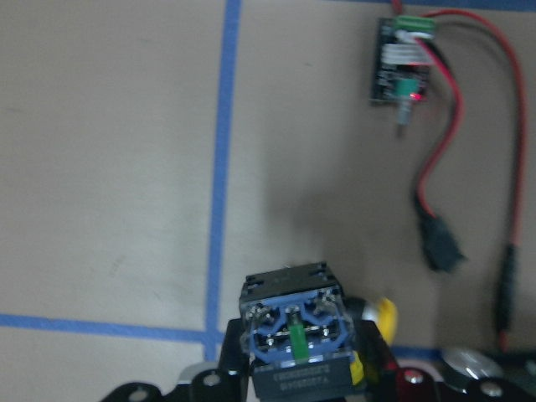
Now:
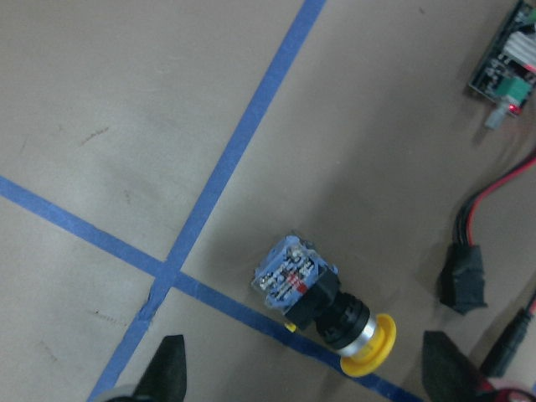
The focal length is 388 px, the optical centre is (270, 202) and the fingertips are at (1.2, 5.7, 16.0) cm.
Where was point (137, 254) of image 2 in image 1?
[183, 333]
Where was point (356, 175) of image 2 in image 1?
[314, 204]
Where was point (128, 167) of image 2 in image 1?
[150, 276]
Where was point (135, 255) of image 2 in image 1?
[182, 335]
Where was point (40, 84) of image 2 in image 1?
[66, 247]
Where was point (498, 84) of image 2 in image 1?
[395, 87]
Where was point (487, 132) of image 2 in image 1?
[403, 127]
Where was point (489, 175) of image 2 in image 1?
[424, 155]
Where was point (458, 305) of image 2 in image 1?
[441, 267]
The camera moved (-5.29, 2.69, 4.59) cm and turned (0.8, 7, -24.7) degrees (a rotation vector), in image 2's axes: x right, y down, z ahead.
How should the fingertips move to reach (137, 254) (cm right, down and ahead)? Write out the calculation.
In image 1: (183, 333)
Lens distortion: small
Corrected for the turn = (183, 333) rotated by (-0.8, -7, 24.7) degrees = (81, 284)
Parallax in x = 81 − 137 = -56 px
Pixels from centre = 81 − 270 = -189 px
Depth = (focal length × move right − pixels from centre × move ahead) ÷ parallax = (388 × (-5.29) − (-189) × 4.59) ÷ (-56) = (-2052.52 − (-867.51)) ÷ (-56) = -1185.01 ÷ (-56) = 21.2 cm
Right of the camera = (x − centre x) × depth ÷ focal length = (137 − 270) × 21.2 ÷ 388 = -7.3 cm
Down from the camera = (y − centre y) × depth ÷ focal length = (254 − 202) × 21.2 ÷ 388 = 2.8 cm
From the fingertips = (right, down, depth) − fingertips = (-7.3, 2.8, 21.2) − (1.2, 5.7, 16.0) = (-8.5, -2.9, 5.2) cm
If I closed now, would that point be between the fingertips? no
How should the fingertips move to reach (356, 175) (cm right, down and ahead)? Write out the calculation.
In image 1: (314, 204)
Lens distortion: small
Corrected for the turn = (314, 204) rotated by (-0.8, -7, 24.7) degrees = (262, 217)
Parallax in x = 262 − 356 = -94 px
Pixels from centre = 262 − 270 = -8 px
Depth = (focal length × move right − pixels from centre × move ahead) ÷ parallax = (388 × (-5.29) − (-8) × 4.59) ÷ (-94) = (-2052.52 − (-36.72)) ÷ (-94) = -2015.8 ÷ (-94) = 21.4 cm
Right of the camera = (x − centre x) × depth ÷ focal length = (356 − 270) × 21.4 ÷ 388 = 4.7 cm
Down from the camera = (y − centre y) × depth ÷ focal length = (175 − 202) × 21.4 ÷ 388 = -1.5 cm
From the fingertips = (right, down, depth) − fingertips = (4.7, -1.5, 21.4) − (1.2, 5.7, 16.0) = (3.5, -7.2, 5.4) cm
If I closed now, would that point be between the fingertips? no
